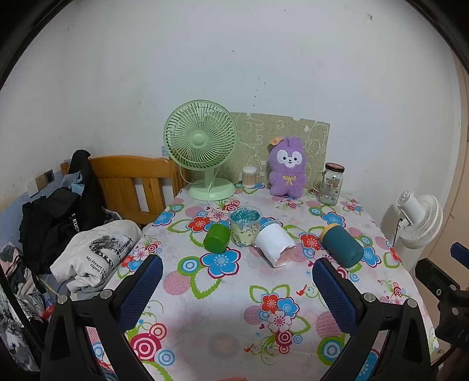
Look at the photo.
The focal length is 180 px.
Which has the shorter real-world length, the purple plush near (287, 170) or the white cup near (274, 245)?
Answer: the white cup
hey, in this photo is the teal cup near (341, 245) on the left or right side of the green cup near (216, 237)?
Answer: right
The purple plush near (287, 170) remains still. In the picture, must the green cup near (216, 237) travel down or up to get to it?
Answer: up
Should the wooden headboard near (131, 185) go left or right if it is to be horizontally centred in this photo?
Answer: right
If the robot picked up the teal cup near (341, 245), which horizontal direction would it need to carry it to reach the green desk fan near (202, 152)?
Answer: left
On screen, relative to the teal cup near (341, 245), is the cotton-swab tub near (249, 177) up or down?
Answer: up
